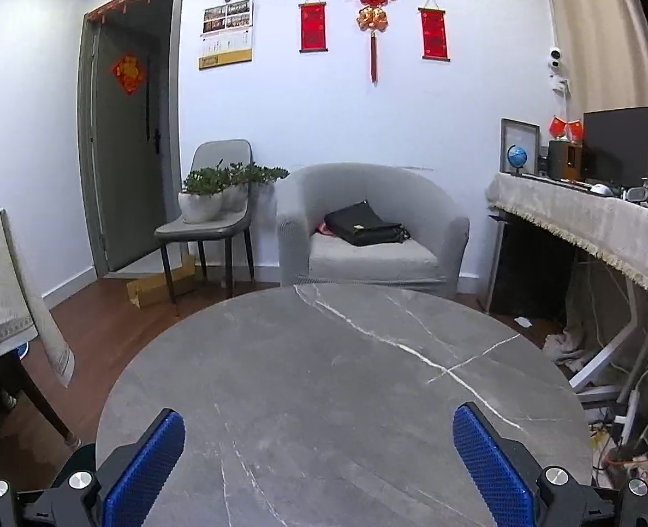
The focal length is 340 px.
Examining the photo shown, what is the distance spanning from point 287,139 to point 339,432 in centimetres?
166.4

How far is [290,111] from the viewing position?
163.9 cm

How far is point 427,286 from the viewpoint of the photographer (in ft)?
3.955

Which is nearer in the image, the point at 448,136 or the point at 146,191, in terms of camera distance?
the point at 448,136

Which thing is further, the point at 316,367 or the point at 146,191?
the point at 146,191

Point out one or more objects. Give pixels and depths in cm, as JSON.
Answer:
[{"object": "gray armchair", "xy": [373, 237], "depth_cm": 134.3}, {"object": "round gray table", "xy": [346, 407], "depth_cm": 26.8}, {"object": "gray chair", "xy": [211, 230], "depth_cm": 138.1}]

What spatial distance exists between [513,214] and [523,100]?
70.2cm

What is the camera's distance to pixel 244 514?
16.4 cm

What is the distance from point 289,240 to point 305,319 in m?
0.735

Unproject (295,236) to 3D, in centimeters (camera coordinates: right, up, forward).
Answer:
(-9.7, 9.2, 113.1)

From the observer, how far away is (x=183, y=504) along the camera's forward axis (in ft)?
0.542

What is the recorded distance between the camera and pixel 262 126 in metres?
1.678

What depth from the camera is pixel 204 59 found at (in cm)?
157.5

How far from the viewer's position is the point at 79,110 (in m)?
1.722

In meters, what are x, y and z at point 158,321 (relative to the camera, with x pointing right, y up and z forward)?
(-0.815, -0.263, 1.483)

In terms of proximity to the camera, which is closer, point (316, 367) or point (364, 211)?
point (316, 367)

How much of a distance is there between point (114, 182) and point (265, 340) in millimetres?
2482

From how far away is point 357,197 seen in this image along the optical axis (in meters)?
1.611
